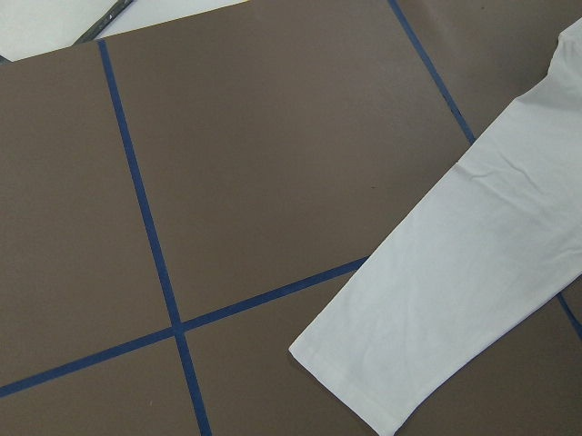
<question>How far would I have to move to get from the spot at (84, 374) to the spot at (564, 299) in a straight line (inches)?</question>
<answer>20.2 in</answer>
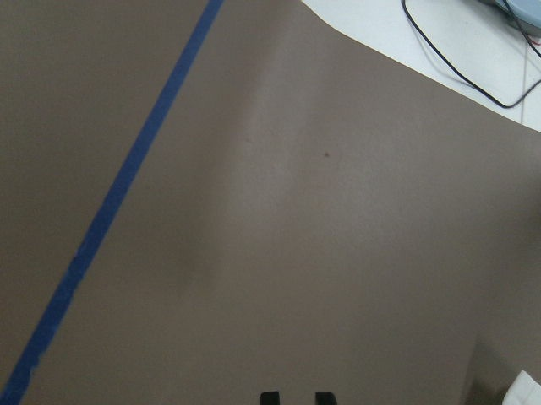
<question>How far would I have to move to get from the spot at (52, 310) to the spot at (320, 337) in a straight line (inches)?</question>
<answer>6.2 in</answer>
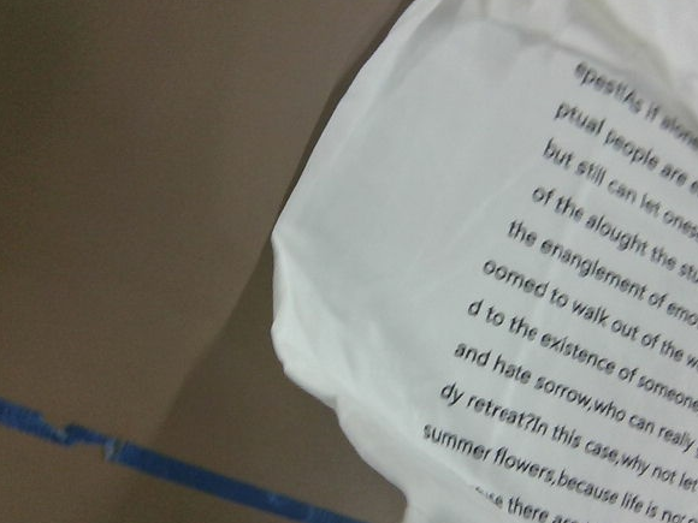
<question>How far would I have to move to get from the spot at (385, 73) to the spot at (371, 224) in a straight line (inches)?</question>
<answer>2.9 in</answer>
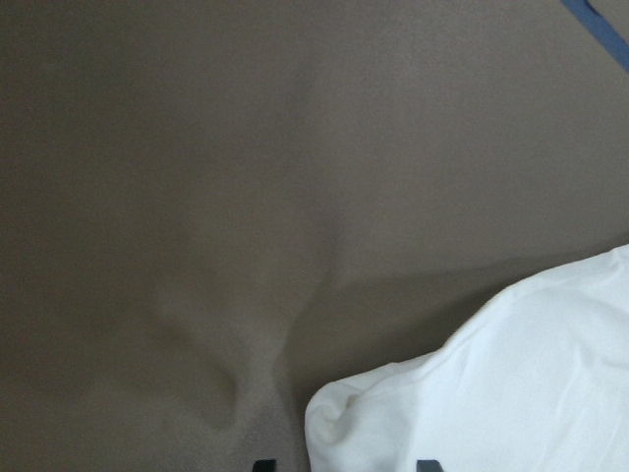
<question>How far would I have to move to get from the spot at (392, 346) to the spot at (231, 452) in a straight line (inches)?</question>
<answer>3.0 in</answer>
